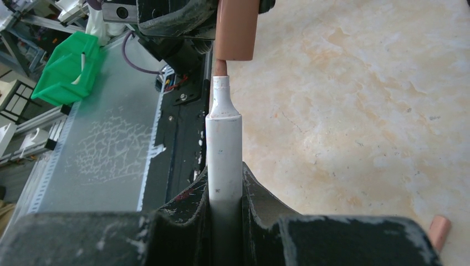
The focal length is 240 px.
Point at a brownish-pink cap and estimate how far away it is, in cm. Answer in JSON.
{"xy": [237, 12], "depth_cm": 7.2}
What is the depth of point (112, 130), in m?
0.563
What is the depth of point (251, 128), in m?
0.383
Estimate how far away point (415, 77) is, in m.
0.296
